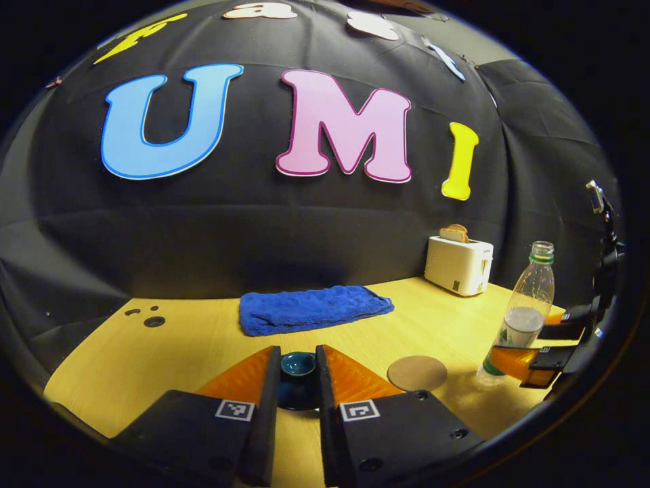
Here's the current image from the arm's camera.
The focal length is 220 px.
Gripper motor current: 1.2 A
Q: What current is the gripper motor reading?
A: The gripper motor current reads 1.2 A.
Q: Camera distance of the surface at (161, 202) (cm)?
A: 35.0
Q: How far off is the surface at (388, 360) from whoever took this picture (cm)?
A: 30.3
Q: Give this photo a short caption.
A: Two robot grippers at a wooden table
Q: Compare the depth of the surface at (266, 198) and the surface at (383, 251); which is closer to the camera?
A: surface at (266, 198)
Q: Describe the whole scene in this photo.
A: A gripper with orange fingers reaches over a light wooden table holding a folded blue towel, a white toaster with bread in it, a round brown disc and a small teal cup. A second gripper on the right is at a clear plastic bottle. Behind the table, black cloth is decorated with large colorful letters.
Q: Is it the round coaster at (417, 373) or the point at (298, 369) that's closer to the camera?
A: point at (298, 369)
